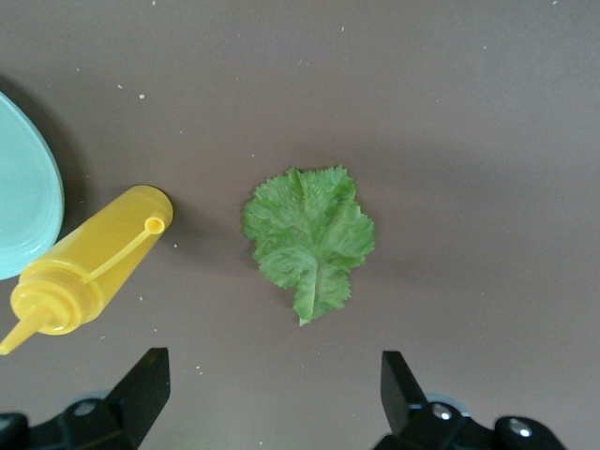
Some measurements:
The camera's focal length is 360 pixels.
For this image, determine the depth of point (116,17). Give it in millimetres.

269

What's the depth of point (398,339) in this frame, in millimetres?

405

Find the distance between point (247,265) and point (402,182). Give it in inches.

6.6

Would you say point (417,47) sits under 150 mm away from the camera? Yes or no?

No

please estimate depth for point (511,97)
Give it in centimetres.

29.9

